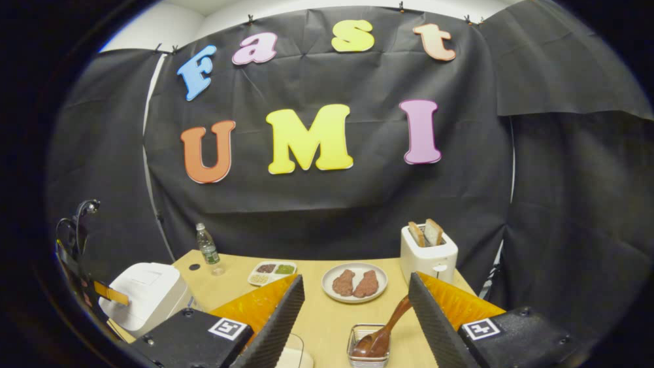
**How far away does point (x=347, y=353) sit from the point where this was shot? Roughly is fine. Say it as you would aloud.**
Thirty centimetres.

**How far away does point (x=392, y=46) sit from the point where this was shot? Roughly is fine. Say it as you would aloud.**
Seventy-four centimetres.

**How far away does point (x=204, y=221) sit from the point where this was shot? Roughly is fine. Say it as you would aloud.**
Eighty-eight centimetres.

